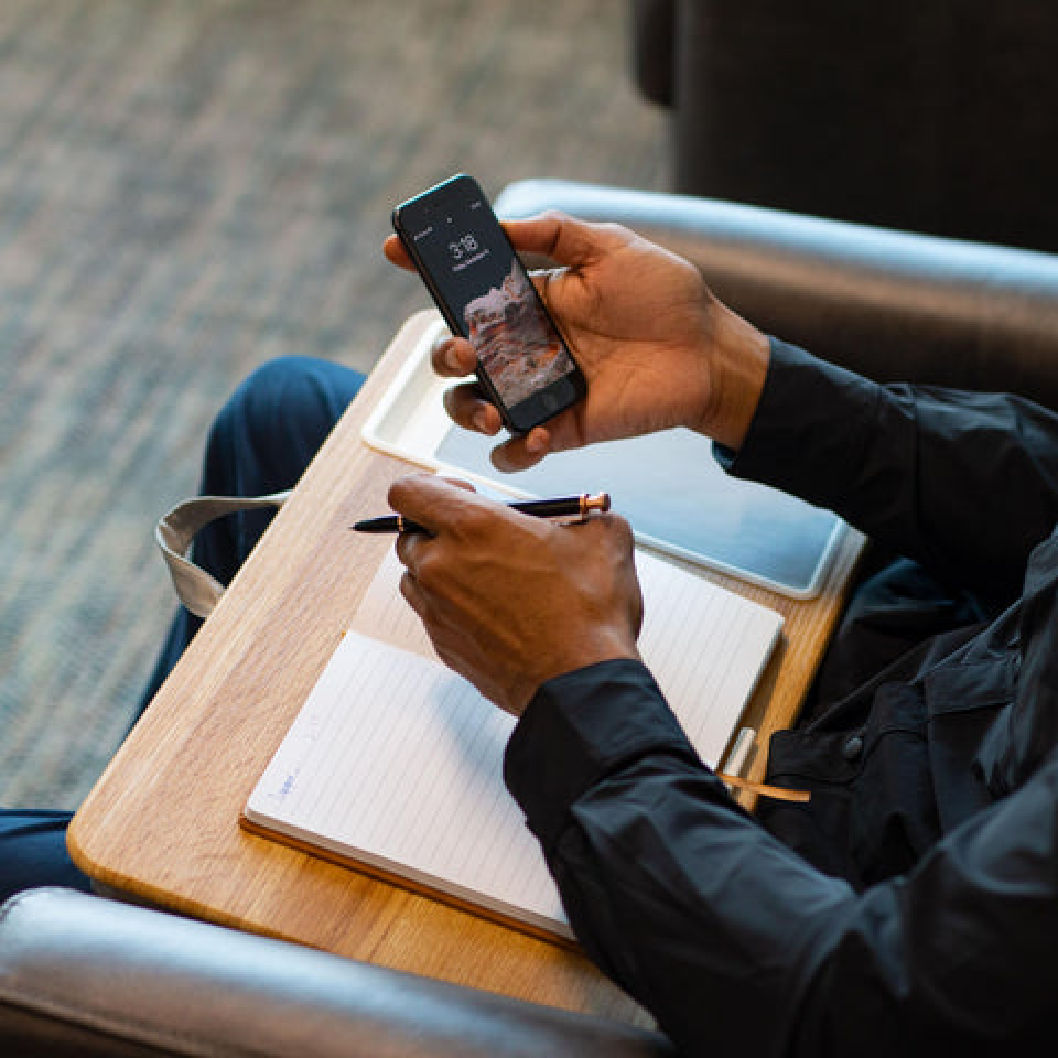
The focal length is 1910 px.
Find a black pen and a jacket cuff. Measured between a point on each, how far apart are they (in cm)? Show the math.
Black pen: pixel (519, 505), depth ≈ 98.5 cm
Jacket cuff: pixel (585, 737), depth ≈ 90.2 cm
Offset in the image plane ≈ 11.5 cm
Depth offset = 98.5 - 90.2 = 8.3 cm
Distance = √(offset in the image plane² + depth offset²) = √(11.5² + 8.3²) = 14.2 cm
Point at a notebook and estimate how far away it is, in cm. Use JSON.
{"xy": [450, 743], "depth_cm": 96.1}
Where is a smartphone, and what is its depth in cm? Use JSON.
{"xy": [490, 303], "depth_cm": 104.7}
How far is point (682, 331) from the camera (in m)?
1.065
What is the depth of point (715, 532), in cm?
108.6
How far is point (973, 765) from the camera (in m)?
0.944
